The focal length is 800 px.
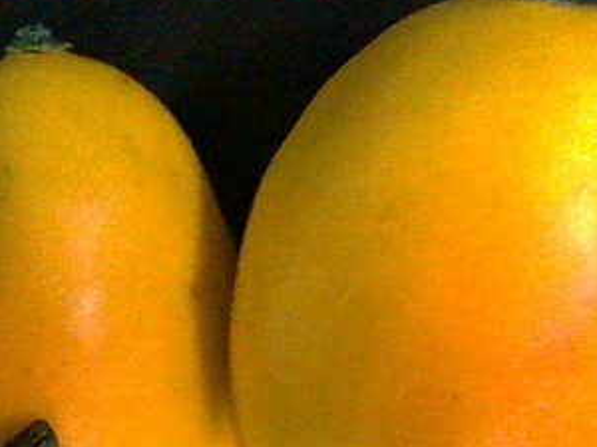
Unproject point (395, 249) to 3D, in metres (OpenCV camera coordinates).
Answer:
(0.010, 0.003, 0.082)

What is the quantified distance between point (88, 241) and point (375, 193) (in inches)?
1.45

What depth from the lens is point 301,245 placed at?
0.090 metres

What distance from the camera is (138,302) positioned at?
0.101 metres

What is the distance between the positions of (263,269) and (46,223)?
27 mm

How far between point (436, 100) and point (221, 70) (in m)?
0.054

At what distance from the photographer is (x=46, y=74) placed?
105 millimetres

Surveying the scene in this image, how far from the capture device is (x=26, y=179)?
3.81 inches

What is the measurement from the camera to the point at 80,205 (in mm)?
98

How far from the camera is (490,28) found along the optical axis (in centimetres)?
8.6

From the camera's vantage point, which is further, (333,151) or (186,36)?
(186,36)

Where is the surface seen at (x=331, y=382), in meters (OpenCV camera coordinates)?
(0.004, 0.018, 0.088)

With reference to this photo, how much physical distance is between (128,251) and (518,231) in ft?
0.158

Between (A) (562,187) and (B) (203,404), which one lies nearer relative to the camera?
(A) (562,187)

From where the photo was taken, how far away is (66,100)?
103 millimetres

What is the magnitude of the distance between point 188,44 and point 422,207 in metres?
0.063

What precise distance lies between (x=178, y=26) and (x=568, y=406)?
84mm

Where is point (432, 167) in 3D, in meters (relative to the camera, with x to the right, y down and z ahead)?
(0.014, -0.006, 0.081)

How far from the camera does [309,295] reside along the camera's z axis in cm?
8.9

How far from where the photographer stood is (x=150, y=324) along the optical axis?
10.1 centimetres
